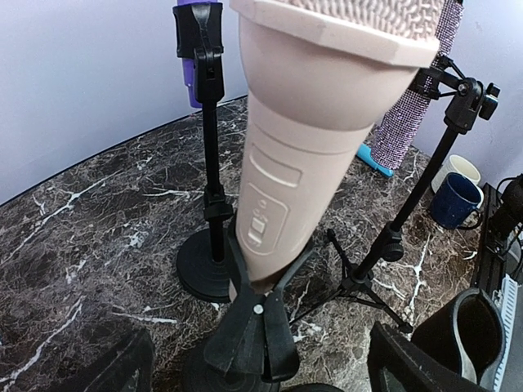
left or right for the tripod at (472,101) right
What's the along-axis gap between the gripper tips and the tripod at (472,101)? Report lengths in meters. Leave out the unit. 0.098
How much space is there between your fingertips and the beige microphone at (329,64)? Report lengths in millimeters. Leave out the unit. 92
